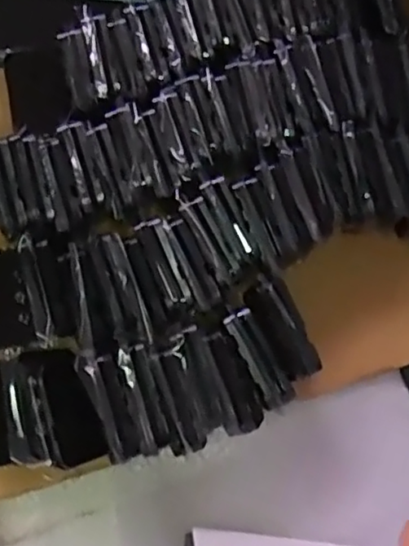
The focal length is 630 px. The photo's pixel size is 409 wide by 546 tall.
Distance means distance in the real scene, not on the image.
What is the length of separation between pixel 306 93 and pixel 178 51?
0.387 ft

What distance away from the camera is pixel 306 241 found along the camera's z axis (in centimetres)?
52.7

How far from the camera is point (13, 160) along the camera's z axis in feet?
1.698

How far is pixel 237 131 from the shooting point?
0.542m

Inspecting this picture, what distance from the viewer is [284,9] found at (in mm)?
558

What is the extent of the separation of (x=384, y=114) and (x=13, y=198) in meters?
0.321

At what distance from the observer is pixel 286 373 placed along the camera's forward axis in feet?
1.685

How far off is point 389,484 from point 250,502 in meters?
0.118

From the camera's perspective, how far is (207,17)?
0.553 metres

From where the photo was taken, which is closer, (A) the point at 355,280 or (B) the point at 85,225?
(B) the point at 85,225

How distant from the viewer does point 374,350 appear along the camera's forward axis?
57.7 cm

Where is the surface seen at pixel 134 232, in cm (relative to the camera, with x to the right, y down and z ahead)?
(-5.8, -3.4, 52.3)

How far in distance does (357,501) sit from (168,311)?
0.745 feet

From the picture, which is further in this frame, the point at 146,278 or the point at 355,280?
the point at 355,280

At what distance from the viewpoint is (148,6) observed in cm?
55.4

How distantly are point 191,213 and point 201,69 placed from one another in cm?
13.2

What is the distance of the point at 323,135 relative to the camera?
54.1 centimetres

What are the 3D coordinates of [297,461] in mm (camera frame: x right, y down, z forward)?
(79, 160, 560)

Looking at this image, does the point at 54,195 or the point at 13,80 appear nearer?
the point at 54,195

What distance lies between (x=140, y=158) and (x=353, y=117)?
0.185 m

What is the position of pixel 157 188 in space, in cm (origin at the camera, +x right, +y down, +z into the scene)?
(-4.0, -7.1, 52.7)
